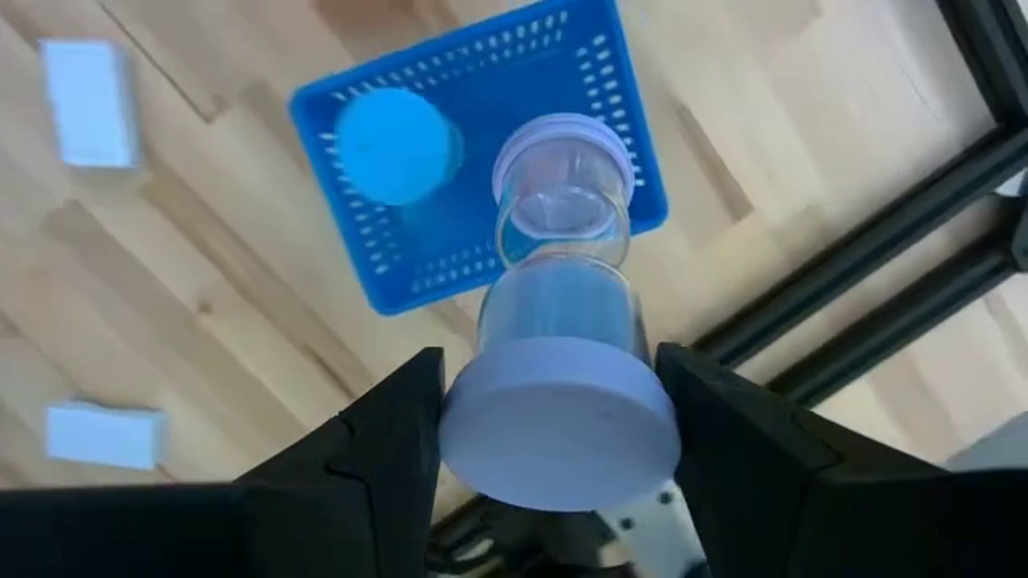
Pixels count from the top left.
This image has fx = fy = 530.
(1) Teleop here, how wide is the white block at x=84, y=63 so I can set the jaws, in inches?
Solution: 1.6 in
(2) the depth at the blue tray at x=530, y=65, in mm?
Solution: 269 mm
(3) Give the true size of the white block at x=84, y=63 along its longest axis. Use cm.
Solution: 6.3 cm
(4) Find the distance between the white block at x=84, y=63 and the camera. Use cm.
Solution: 27.1 cm
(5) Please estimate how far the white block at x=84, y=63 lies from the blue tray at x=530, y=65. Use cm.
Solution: 23.4 cm
